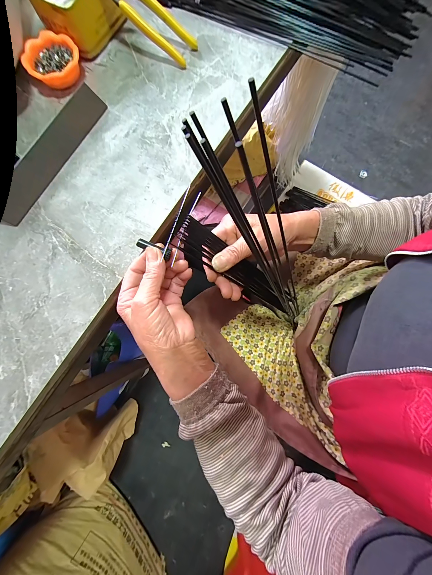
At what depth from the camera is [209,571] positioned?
2.945ft

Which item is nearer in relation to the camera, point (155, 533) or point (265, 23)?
point (265, 23)

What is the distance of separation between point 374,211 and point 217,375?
0.30m

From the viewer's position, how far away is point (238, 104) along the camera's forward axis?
13.28 inches

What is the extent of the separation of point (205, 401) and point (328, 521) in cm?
13.6

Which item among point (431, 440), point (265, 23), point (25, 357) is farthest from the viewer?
point (265, 23)

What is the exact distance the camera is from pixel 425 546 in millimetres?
147

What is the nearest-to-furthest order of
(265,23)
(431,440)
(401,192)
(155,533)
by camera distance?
(431,440), (265,23), (155,533), (401,192)

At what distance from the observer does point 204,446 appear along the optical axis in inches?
9.14

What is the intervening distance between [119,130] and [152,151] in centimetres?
6.2

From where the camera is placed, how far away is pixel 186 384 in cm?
23.3

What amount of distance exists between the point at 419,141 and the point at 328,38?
1.36 metres

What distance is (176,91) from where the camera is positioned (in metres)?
0.34

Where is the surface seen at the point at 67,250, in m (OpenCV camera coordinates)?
(-0.195, -0.049, 0.296)

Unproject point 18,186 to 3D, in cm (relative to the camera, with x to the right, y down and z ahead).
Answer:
(-25.7, -13.2, 29.4)

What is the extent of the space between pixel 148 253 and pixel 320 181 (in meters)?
1.22

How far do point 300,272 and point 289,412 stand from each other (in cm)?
25.5

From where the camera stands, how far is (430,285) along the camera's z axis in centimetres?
20.6

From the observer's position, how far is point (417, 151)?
1249mm

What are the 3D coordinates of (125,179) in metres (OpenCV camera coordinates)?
(-0.127, -0.152, 0.315)

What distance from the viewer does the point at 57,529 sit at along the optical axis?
2.426 ft

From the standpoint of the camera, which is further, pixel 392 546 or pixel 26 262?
pixel 26 262

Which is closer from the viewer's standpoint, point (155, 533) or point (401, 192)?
point (155, 533)
